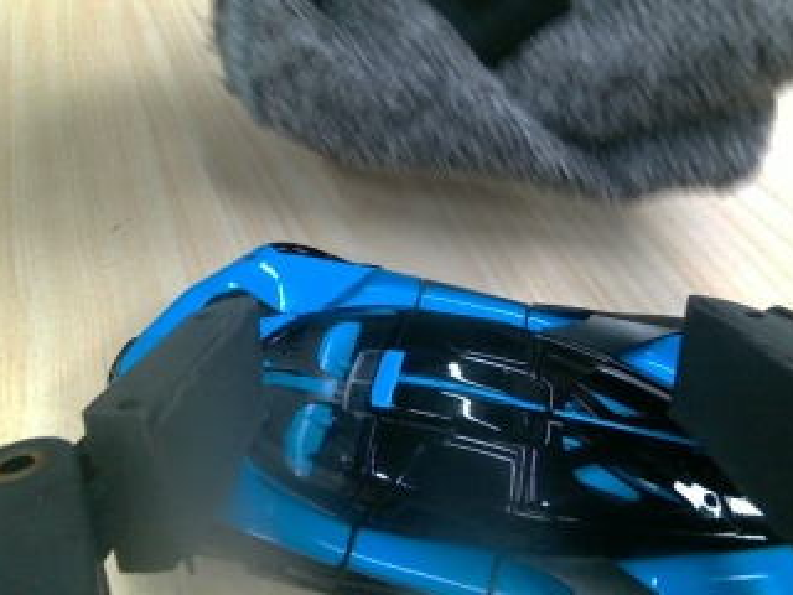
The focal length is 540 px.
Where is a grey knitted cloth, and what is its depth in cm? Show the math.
Location: (623, 110)
Opposite edges: (244, 99), (774, 99)
Apparent span = 774 − 244 = 530 px
True span ≈ 12.5 cm
Depth = focal length × true span ÷ apparent span = 540 × 12.5 ÷ 530 = 12.7 cm
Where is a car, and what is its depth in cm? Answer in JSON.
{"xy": [474, 464], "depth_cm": 8.6}
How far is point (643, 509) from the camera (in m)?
0.08
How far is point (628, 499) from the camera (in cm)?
8.3
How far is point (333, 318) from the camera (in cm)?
10.0
